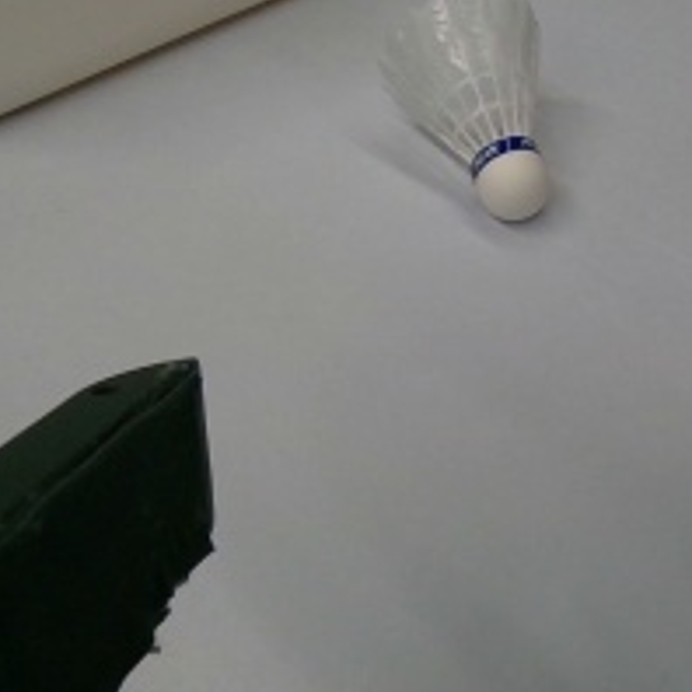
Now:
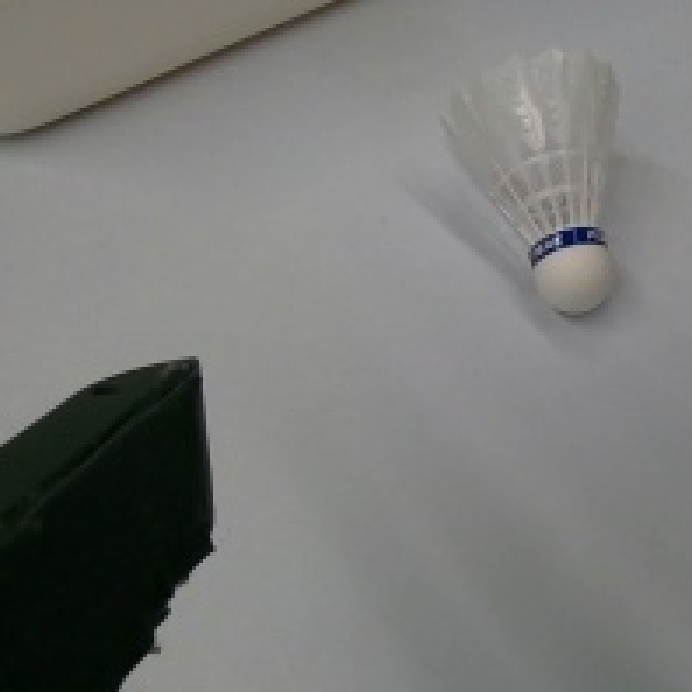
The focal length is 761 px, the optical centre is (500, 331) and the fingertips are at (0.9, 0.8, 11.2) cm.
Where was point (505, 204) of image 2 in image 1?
[444, 131]
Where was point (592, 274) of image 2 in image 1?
[529, 179]
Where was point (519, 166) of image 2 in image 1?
[453, 89]
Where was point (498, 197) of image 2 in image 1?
[437, 127]
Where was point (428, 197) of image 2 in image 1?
[372, 145]
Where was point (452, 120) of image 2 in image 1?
[388, 59]
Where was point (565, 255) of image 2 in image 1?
[502, 162]
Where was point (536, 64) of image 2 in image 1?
out of view
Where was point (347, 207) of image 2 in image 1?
[296, 160]
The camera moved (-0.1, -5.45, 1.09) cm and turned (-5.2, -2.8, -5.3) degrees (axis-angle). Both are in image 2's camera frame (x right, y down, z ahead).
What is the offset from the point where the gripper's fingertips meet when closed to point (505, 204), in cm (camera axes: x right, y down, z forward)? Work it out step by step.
Same point in image 1: (444, 131)
Lens distortion: small
With the camera's turn undone = (444, 131) rotated by (5.2, 2.8, 5.3) degrees = (503, 53)
Shift in y = 53 - 204 = -151 px
Pixels from centre = 53 - 331 = -278 px
Depth = (focal length × move down - pixels from centre × move ahead) / shift = (761 × (-5.45) - (-278) × 1.09) / (-151) = (-4147.45 - (-303.02)) / (-151) = -3844.43 / (-151) = 25.5 cm
Right of the camera = (x - centre x) × depth / focal length = (505 - 500) × 25.5 / 761 = 0.2 cm
Down from the camera = (y - centre y) × depth / focal length = (204 - 331) × 25.5 / 761 = -4.3 cm
Offset = (right, down, depth) - fingertips = (0.2, -4.3, 25.5) - (0.9, 0.8, 11.2) = (-0.7, -5.1, 14.3) cm
Between the fingers? no
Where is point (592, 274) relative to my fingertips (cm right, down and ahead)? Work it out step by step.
Same point in image 1: (529, 179)
Lens distortion: small
With the camera's turn undone = (529, 179) rotated by (5.2, 2.8, 5.3) degrees = (585, 110)
Shift in y = 110 - 274 = -164 px
Pixels from centre = 110 - 331 = -221 px
Depth = (focal length × move down - pixels from centre × move ahead) / shift = (761 × (-5.45) - (-221) × 1.09) / (-164) = (-4147.45 - (-240.89)) / (-164) = -3906.56 / (-164) = 23.8 cm
Right of the camera = (x - centre x) × depth / focal length = (592 - 500) × 23.8 / 761 = 2.9 cm
Down from the camera = (y - centre y) × depth / focal length = (274 - 331) × 23.8 / 761 = -1.8 cm
Offset = (right, down, depth) - fingertips = (2.9, -1.8, 23.8) - (0.9, 0.8, 11.2) = (2.0, -2.6, 12.6) cm
Between the fingers? no
